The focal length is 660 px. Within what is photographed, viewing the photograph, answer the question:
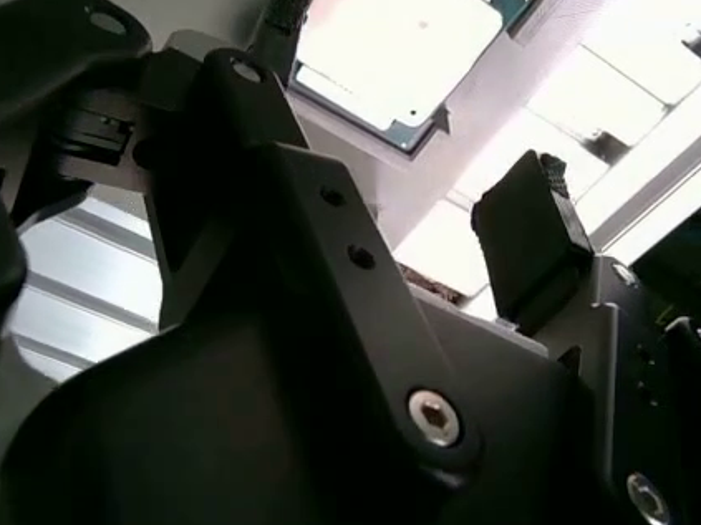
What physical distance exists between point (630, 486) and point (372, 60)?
12.5 centimetres

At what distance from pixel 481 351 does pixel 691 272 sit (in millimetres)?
1259

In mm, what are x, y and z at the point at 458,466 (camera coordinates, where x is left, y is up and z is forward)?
(-11, -21, 67)

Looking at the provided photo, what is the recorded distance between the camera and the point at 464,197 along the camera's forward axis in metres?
0.216

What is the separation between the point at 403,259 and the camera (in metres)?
0.235

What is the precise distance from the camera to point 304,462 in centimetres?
6.8

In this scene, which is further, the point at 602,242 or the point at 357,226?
the point at 602,242

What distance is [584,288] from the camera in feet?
0.385

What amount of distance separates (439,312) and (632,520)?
0.117 feet

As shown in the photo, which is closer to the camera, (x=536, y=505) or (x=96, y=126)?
(x=536, y=505)

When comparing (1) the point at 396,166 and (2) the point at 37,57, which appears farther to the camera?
(1) the point at 396,166

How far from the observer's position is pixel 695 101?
0.190 m

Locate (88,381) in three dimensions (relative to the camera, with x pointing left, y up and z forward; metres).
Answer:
(0.026, -0.012, 0.065)

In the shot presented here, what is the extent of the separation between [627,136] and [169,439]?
0.179 meters

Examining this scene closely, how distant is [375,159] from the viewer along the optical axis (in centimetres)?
20.4

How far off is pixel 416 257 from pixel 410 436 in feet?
0.560

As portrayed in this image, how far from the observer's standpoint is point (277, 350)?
0.078m

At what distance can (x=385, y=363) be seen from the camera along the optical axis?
72mm

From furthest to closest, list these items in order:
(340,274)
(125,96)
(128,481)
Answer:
(125,96) → (340,274) → (128,481)

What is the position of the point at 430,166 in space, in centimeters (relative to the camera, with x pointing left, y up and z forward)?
(-2.5, 3.0, 20.6)

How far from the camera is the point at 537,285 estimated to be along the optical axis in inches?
4.95

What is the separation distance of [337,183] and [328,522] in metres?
0.049

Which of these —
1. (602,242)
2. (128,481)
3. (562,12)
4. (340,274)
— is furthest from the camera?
(602,242)
